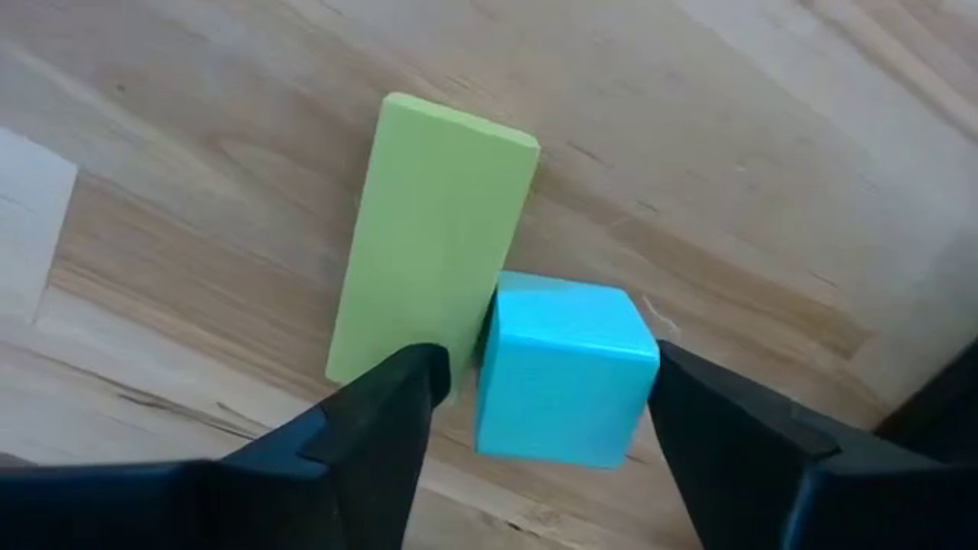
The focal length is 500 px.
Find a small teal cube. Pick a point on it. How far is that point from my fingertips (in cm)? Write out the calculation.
Where the fingertips would meet: pixel (549, 361), depth ~ 10.9 cm
Small teal cube: pixel (572, 350), depth ~ 9.2 cm
Forward = object depth - fingertip depth = 9.2 - 10.9 = -1.7 cm
Right of the fingertips ~ 0.3 cm
Down from the fingertips ~ -0.5 cm
Total distance = sqrt(forward**2 + right**2 + down**2) = sqrt((-1.7)**2 + 0.3**2 + (-0.5)**2) = 1.8 cm
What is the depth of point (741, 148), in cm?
10.7
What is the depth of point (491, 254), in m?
0.100
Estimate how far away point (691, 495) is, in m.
0.086
